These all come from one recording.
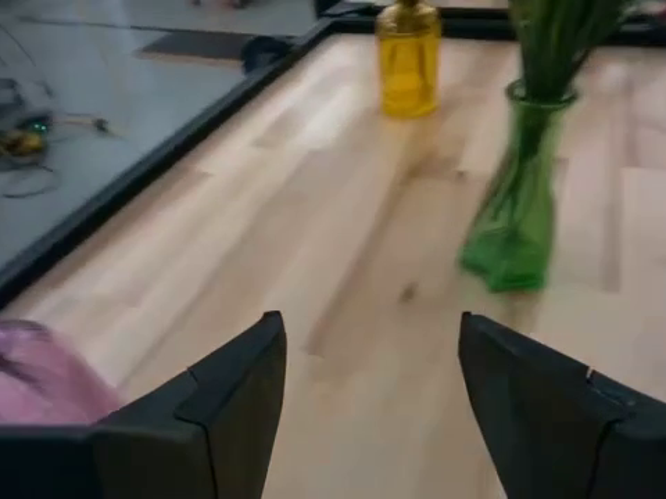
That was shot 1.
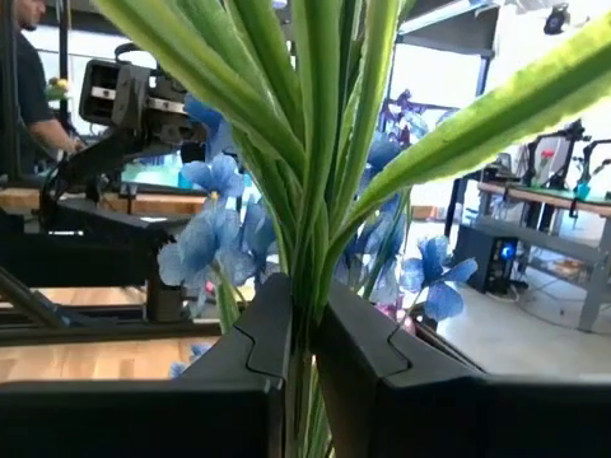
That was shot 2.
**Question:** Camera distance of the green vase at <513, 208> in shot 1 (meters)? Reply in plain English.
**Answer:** Seen from the camera, the green vase at <513, 208> in shot 1 lies at a depth of 0.269 metres.

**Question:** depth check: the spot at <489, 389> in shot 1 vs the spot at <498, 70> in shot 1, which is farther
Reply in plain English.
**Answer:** Comparing the spot at <489, 389> in shot 1 with the spot at <498, 70> in shot 1, the object at greater depth is the spot at <498, 70> in shot 1.

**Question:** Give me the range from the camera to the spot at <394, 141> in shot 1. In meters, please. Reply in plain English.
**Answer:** From the lens, the spot at <394, 141> in shot 1 is about 0.454 metres away.

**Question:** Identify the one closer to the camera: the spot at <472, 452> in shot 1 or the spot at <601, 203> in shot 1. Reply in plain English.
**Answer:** In the comparison between the spot at <472, 452> in shot 1 and the spot at <601, 203> in shot 1, the closer to the camera is the spot at <472, 452> in shot 1.

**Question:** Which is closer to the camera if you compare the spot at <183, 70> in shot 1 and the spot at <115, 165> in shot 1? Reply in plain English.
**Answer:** For the spot at <183, 70> in shot 1 versus the spot at <115, 165> in shot 1, closer to the camera is the spot at <115, 165> in shot 1.

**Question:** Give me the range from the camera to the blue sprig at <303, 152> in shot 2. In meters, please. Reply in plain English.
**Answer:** The depth of the blue sprig at <303, 152> in shot 2 is 0.090 metres.

